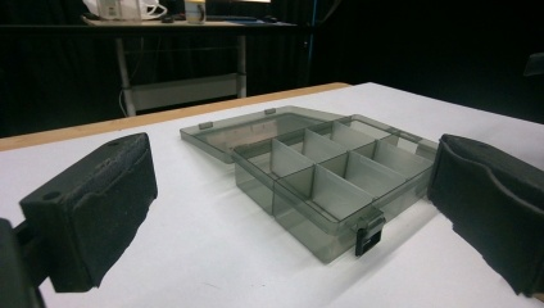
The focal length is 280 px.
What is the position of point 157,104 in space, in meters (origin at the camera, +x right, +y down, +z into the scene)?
(-0.713, -0.308, 1.724)

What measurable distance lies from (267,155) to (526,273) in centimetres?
25.2

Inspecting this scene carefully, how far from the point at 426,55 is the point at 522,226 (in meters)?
1.15

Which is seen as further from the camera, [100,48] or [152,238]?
[100,48]

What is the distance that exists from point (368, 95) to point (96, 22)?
1.15m

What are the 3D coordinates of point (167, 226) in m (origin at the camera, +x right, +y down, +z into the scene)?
(-0.087, 0.060, 0.232)

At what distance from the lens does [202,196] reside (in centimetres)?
27.1

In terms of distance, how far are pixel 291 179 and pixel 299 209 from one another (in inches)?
1.58

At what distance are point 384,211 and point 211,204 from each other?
0.500ft

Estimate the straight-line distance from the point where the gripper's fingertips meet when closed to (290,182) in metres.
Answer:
0.13

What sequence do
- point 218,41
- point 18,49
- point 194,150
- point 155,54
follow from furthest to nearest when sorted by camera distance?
point 218,41 > point 155,54 > point 18,49 > point 194,150

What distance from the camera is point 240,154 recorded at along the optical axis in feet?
0.90

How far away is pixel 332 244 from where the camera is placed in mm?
191

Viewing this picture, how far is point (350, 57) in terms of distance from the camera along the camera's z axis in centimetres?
136.4

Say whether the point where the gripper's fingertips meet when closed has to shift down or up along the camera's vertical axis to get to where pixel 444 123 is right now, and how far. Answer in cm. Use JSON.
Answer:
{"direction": "up", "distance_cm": 5.4}

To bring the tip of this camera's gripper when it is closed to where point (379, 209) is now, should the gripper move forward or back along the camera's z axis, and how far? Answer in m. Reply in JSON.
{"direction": "forward", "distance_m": 0.096}

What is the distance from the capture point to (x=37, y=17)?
1300 millimetres

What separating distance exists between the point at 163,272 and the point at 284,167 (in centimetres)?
14.9

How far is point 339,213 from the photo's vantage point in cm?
24.3

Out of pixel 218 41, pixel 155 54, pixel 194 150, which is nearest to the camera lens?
pixel 194 150

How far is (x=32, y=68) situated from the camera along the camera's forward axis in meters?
1.27

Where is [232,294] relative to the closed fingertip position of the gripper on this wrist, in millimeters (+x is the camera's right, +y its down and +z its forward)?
(-35, 89, 68)

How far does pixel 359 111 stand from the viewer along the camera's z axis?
520 mm

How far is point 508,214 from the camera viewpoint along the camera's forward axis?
6.4 cm

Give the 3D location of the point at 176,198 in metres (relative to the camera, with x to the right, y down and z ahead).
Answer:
(-0.092, 0.042, 0.266)

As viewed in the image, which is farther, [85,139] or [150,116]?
[150,116]

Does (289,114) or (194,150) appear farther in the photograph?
(289,114)
